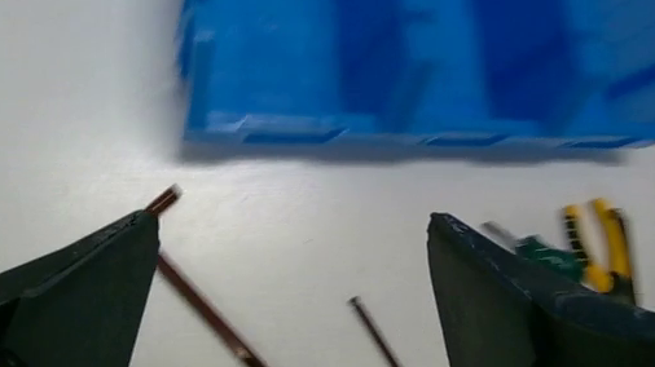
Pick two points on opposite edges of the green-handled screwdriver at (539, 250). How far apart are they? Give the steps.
Actual size ≈ 9.1 cm
Opposite edges: (483, 226), (583, 270)
Size in pixels = √((583 - 483)² + (270 - 226)²) = 109 px
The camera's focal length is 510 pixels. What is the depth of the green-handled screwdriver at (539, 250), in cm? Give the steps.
Depth = focal length × actual size / size in pixels = 510 × 9.1 / 109 = 42.6 cm
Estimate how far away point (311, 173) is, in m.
0.414
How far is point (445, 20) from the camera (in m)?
0.496
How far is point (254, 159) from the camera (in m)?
0.402
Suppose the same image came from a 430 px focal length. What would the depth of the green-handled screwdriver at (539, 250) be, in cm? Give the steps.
Depth = focal length × actual size / size in pixels = 430 × 9.1 / 109 = 35.9 cm
